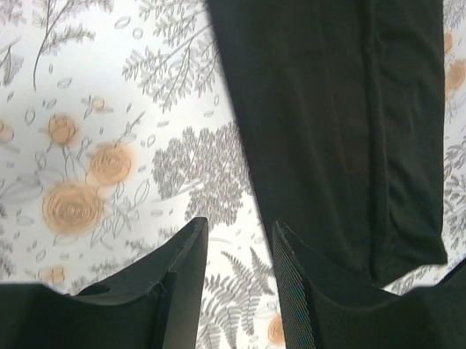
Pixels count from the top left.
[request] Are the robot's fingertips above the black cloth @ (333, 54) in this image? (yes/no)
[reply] No.
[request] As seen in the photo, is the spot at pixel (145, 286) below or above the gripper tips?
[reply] Below.
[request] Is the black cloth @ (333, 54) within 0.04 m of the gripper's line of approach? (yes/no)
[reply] No.
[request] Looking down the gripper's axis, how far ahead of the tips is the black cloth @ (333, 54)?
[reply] 19.7 cm.
